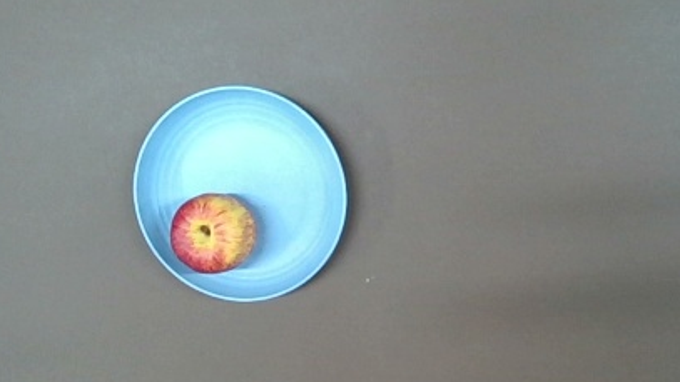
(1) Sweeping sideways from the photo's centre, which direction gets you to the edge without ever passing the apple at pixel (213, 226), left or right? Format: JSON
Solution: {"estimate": "right"}
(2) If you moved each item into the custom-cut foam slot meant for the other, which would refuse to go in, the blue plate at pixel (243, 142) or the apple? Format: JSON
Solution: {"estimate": "the blue plate"}
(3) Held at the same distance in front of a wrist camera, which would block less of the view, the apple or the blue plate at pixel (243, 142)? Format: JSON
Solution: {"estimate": "the apple"}
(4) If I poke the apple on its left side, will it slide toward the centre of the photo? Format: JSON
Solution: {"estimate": "yes"}
